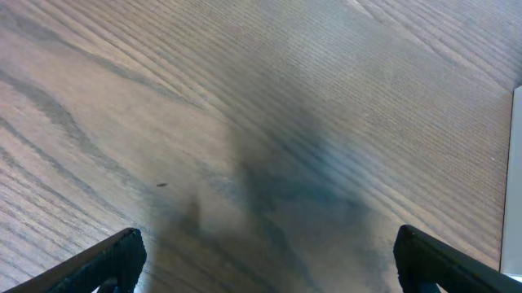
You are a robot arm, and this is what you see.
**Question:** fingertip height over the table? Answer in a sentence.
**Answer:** I'd estimate 75 millimeters.

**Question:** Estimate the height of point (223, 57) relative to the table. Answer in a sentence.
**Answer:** It's 0 millimeters up.

